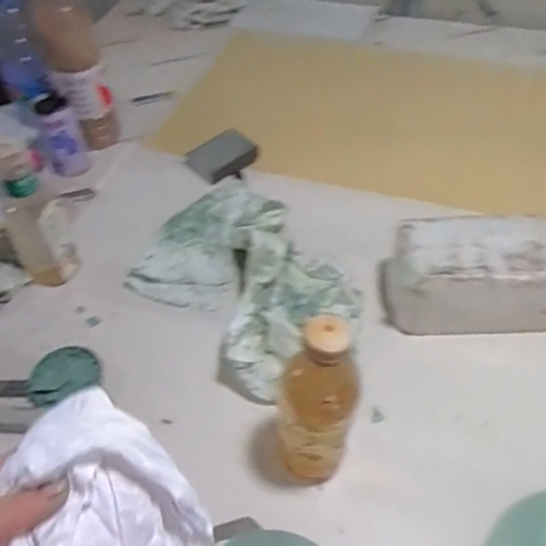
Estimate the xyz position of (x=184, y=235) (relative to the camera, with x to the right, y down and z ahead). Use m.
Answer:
(-0.121, -0.051, 0.783)

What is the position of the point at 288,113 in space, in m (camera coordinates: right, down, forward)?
(0.027, -0.289, 1.057)

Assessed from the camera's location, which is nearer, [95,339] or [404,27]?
[95,339]

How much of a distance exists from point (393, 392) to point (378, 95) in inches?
24.61

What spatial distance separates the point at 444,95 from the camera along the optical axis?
1060mm

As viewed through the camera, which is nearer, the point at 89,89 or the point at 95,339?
the point at 95,339

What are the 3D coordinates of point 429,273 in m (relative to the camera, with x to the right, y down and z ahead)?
(0.168, 0.001, 0.633)

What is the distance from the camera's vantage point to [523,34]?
1175mm

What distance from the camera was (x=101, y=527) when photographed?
32.8 cm

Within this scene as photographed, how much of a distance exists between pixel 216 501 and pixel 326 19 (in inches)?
41.06

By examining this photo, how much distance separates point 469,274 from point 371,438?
20.3cm

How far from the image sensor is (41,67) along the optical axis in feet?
3.496

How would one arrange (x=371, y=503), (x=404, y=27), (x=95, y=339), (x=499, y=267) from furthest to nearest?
1. (x=404, y=27)
2. (x=95, y=339)
3. (x=499, y=267)
4. (x=371, y=503)

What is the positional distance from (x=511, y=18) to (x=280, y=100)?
1.680ft

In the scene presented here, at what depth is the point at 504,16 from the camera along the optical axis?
3.872 ft

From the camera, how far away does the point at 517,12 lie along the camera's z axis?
1192 mm

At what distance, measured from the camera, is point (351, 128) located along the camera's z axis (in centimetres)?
104.2

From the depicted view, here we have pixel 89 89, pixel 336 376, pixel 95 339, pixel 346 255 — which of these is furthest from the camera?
pixel 89 89

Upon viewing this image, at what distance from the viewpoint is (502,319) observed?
2.199 feet

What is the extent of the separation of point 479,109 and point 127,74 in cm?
64.2

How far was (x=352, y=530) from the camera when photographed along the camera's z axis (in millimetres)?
552

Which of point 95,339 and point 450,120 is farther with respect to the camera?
point 450,120

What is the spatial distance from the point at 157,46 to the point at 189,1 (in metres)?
0.238
